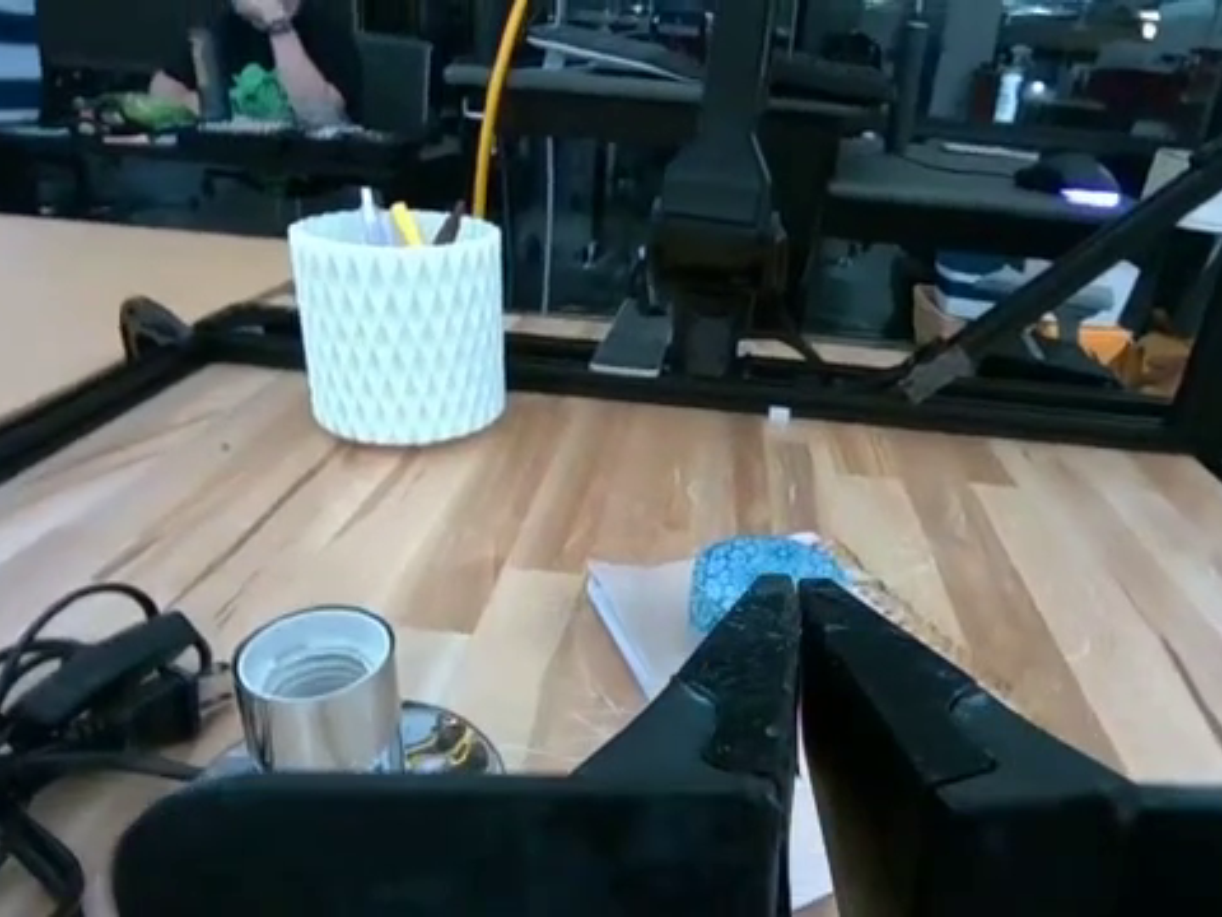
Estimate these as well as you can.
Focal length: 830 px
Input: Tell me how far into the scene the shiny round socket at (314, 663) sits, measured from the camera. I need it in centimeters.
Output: 22.2 cm
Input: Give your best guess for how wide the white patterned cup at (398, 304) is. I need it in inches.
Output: 4.4 in
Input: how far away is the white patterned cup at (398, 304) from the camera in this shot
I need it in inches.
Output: 18.1 in
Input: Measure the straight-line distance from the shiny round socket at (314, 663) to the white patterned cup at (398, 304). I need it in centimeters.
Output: 28.4 cm
